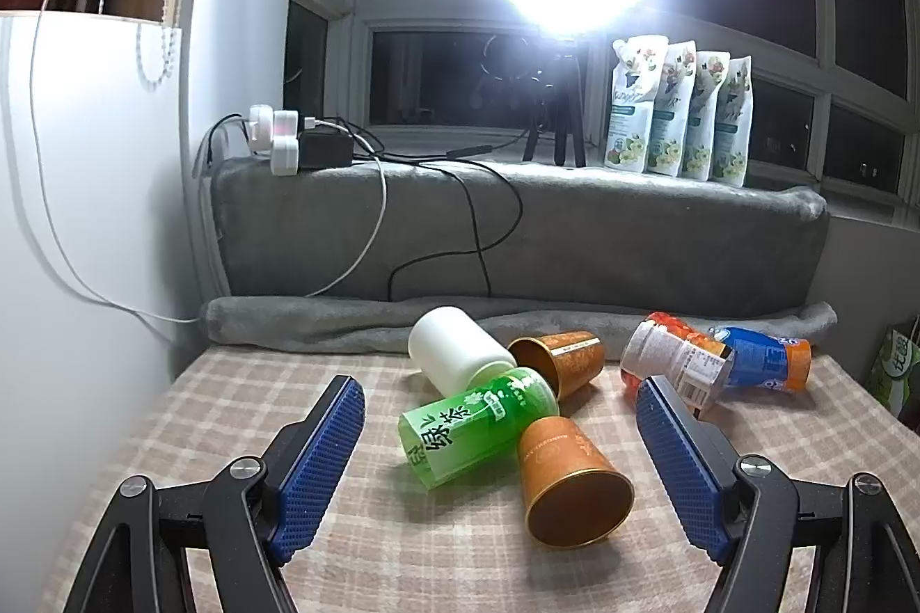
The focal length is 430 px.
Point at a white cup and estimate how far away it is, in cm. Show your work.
Location: (452, 349)
Edges: (427, 376), (482, 329)
Span in pixels = √((482 - 427)² + (376 - 329)²) = 72 px
Real span ≈ 6.6 cm
Distance from the camera = focal length × real span / span in pixels = 430 × 6.6 / 72 = 39.4 cm
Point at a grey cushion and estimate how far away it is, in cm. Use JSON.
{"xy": [599, 236], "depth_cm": 47.3}
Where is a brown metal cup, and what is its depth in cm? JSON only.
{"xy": [576, 499], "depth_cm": 26.3}
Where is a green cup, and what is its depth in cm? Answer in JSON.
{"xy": [452, 434], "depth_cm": 27.9}
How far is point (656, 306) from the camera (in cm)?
50.9
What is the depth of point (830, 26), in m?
1.016
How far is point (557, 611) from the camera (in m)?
0.193
